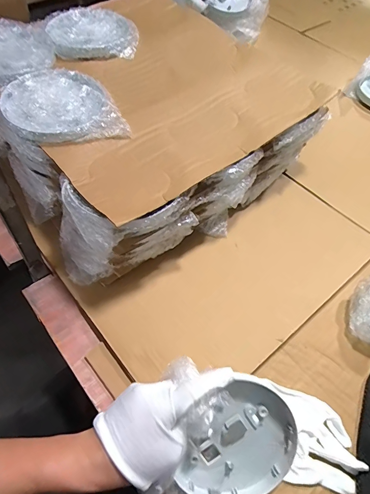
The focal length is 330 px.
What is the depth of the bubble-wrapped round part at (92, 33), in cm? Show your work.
Opposite edges: (45, 31), (138, 31)
True size: about 15.4 cm
Size in the image = 138 - 45 = 93 px
Distance from the camera = focal length * true size / size in the image = 330 * 15.4 / 93 = 54.6 cm
